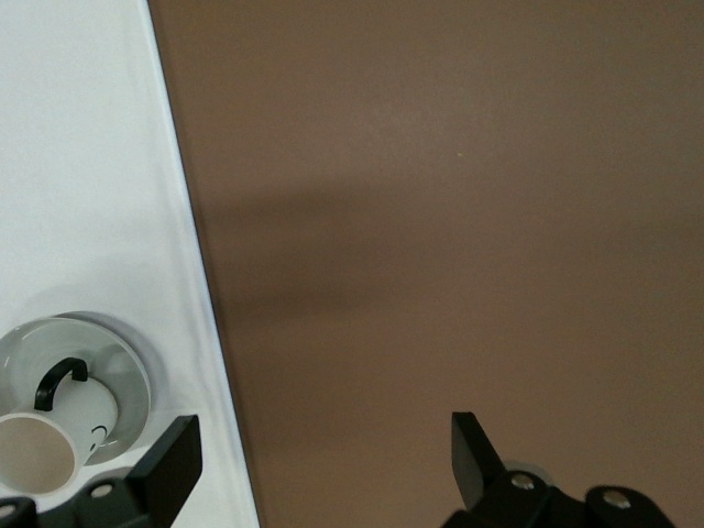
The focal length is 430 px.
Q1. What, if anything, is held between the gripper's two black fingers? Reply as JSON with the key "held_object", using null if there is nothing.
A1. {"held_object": null}

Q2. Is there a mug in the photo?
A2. Yes, there is.

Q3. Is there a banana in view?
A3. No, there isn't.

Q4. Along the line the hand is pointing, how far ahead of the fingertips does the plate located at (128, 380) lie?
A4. roughly 12.3 in

